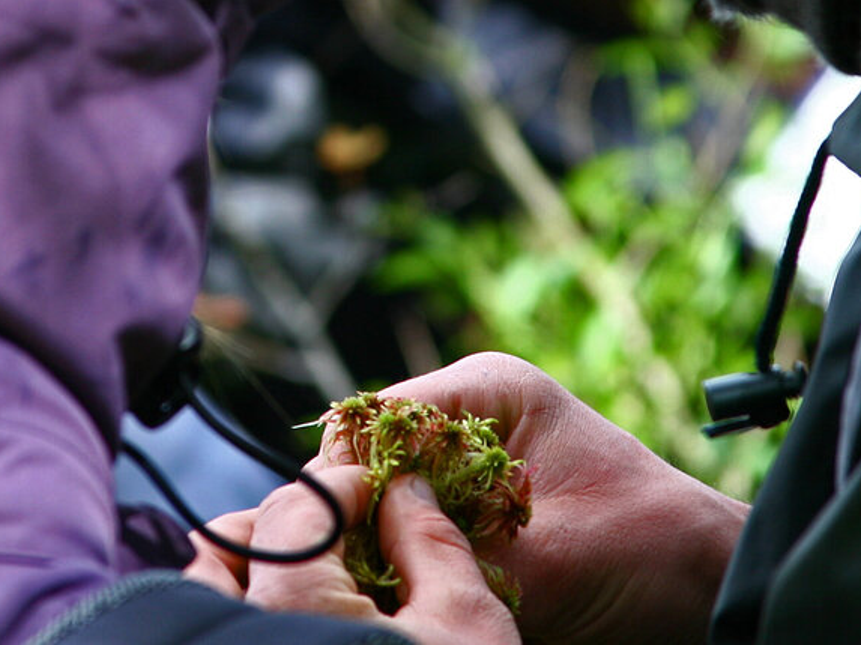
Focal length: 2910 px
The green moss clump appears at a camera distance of 0.830 m.
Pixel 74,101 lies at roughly 0.809 m from the camera.
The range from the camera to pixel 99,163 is 0.810 m.
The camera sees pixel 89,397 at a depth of 0.820 m.
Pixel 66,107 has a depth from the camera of 0.808 m.
